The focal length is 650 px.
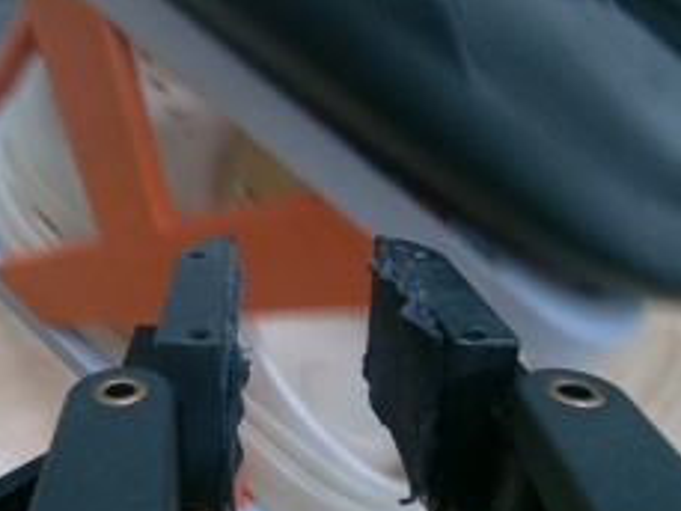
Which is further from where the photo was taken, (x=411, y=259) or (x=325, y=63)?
(x=325, y=63)

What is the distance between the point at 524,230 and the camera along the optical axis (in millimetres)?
128

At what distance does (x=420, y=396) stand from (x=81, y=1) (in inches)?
5.19

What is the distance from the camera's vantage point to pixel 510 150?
124mm

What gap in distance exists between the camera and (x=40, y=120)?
0.792 feet

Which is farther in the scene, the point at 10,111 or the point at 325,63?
the point at 10,111

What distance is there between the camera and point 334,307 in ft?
0.527

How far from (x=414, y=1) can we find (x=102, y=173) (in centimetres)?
10.9

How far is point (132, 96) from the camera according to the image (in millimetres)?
171

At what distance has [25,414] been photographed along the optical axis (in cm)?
23.7

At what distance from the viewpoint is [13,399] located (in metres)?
0.239

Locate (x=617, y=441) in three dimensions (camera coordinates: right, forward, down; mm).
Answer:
(27, 68, 19)

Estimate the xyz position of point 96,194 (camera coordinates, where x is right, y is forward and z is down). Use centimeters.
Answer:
(-7.6, 19.2, -1.9)

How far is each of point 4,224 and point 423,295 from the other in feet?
0.734

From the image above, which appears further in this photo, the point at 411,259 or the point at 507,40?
the point at 507,40

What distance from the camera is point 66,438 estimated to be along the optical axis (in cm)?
6.1

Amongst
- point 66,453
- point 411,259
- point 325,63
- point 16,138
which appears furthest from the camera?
point 16,138

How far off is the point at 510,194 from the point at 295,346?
15.1 centimetres

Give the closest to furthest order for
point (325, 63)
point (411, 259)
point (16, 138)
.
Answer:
point (411, 259)
point (325, 63)
point (16, 138)

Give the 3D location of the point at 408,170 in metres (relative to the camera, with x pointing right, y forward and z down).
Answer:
(0.013, 0.134, -0.017)

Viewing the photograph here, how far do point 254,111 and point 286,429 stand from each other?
118 millimetres

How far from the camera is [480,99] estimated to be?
0.124m

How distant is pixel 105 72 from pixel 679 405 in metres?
0.383
